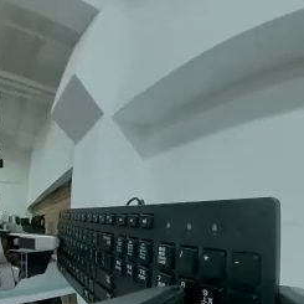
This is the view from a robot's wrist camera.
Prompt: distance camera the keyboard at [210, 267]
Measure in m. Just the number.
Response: 0.087

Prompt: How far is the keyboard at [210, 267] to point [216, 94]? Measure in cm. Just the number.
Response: 60.1

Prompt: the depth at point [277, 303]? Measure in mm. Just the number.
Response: 58

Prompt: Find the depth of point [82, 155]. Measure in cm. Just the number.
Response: 94.0

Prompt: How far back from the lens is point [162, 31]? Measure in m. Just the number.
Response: 0.646

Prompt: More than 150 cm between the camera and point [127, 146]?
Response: no

